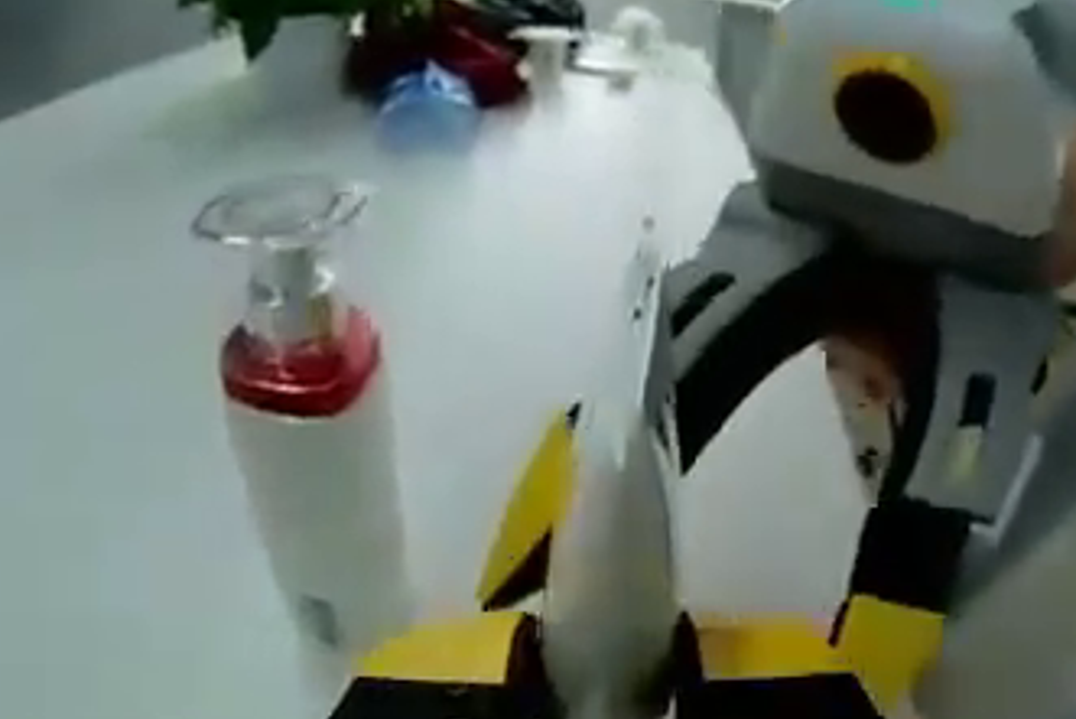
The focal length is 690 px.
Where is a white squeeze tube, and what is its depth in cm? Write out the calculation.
Pixel: (612, 600)
Edge pixels: (554, 543), (672, 562)
Span in the image = √((672 - 554)² + (562 - 543)²) = 120 px
Actual span ≈ 1.7 cm
Depth = focal length · actual span / span in the image = 690 · 1.7 / 120 = 9.8 cm
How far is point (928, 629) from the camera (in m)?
0.117
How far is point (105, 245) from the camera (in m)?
0.463
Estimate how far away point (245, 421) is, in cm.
15.7
